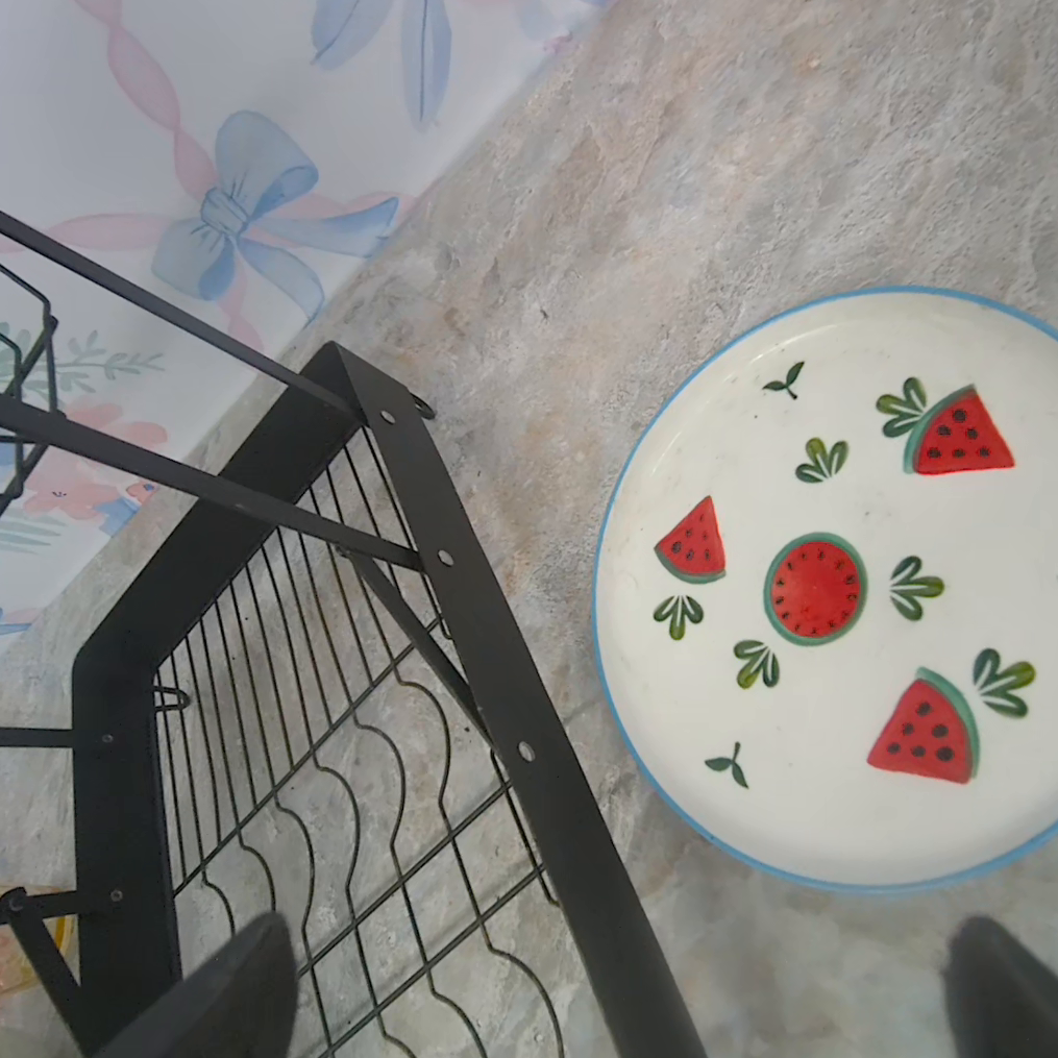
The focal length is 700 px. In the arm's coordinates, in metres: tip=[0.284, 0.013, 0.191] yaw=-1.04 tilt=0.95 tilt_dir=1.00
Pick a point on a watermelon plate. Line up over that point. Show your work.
Watermelon plate: pixel (886, 588)
Spot straight below the gripper: (889, 876)
Gap right in the image ≈ 0.010 m
Gap up in the image ≈ 0.090 m
Image right, in the arm's axes = (cos(yaw), sin(yaw)) = (cos(-1.04), sin(-1.04)) = (0.506, -0.862)
Image up, in the arm's axes = (-sin(yaw), cos(yaw)) = (0.862, 0.506)
Move = gap right × image right + gap up × image up = 0.010 × (0.506, -0.862) + 0.090 × (0.862, 0.506) = (0.083, 0.037) m
New position = tip + move = (0.284, 0.013) + (0.083, 0.037) = (0.367, 0.050) m
Distance to move = √(0.083² + 0.037²) = 0.091 m
Lined up before moving (within 0.02 m)? 0.091 ≥ 0.02, so no
